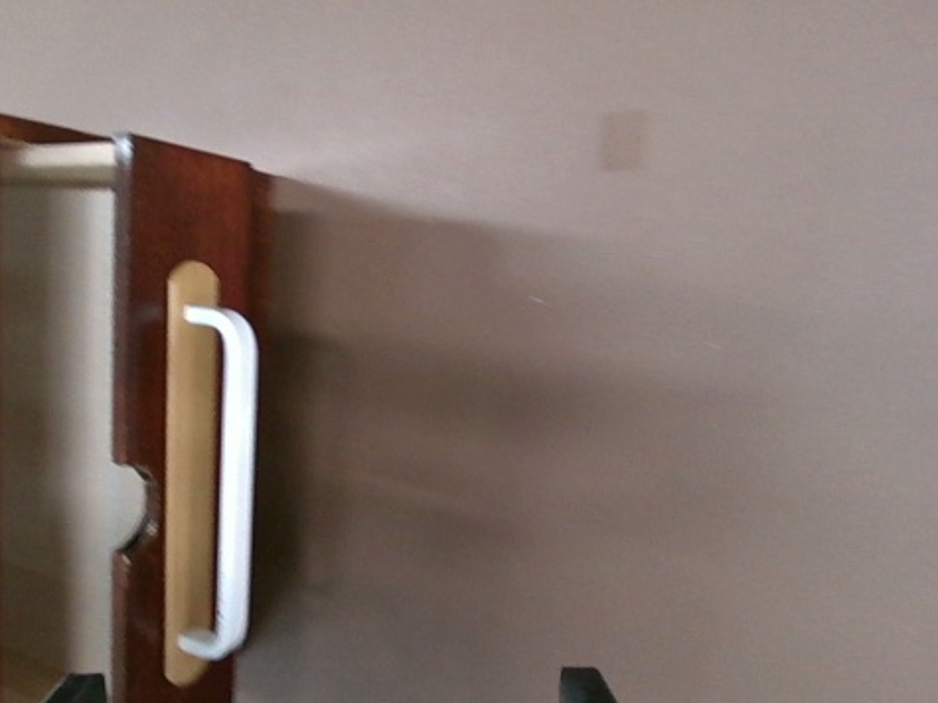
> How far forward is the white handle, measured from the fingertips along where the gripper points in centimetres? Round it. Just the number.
20
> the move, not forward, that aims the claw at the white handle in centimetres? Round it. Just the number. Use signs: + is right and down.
-7, 10
